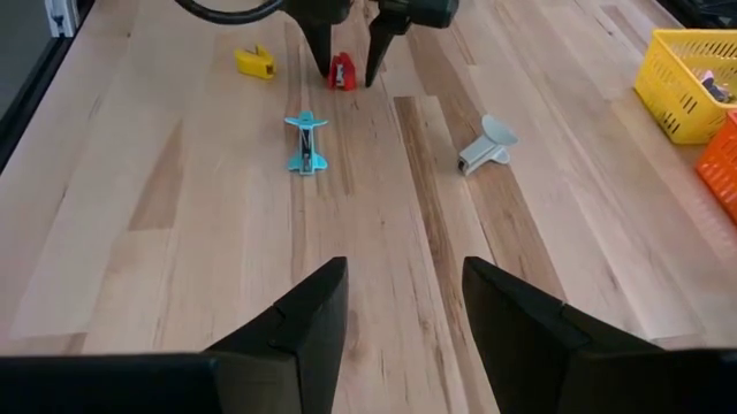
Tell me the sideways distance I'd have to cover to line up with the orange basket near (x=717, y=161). Right by 27.6 centimetres
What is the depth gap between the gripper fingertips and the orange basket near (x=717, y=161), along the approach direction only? 20.9 centimetres
